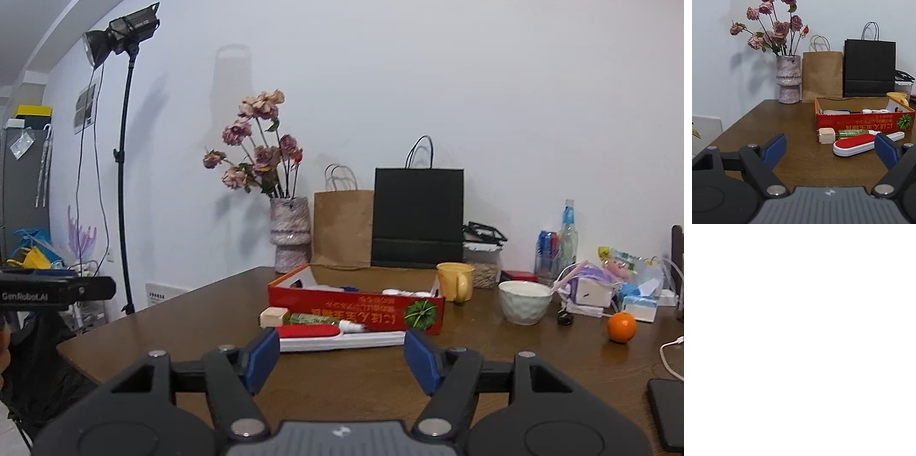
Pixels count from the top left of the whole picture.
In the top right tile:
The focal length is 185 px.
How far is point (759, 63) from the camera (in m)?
0.99
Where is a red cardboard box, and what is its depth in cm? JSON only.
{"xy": [865, 120], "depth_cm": 55.7}
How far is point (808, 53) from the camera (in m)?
0.95
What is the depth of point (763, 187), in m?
0.06
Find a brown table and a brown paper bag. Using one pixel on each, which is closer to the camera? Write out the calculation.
Brown table: at (787, 123), depth ≈ 65.2 cm
Brown paper bag: at (822, 76), depth ≈ 93.8 cm
Comparison: 65.2 < 93.8
Closer to the camera: brown table
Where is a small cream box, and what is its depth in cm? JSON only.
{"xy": [826, 135], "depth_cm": 50.0}
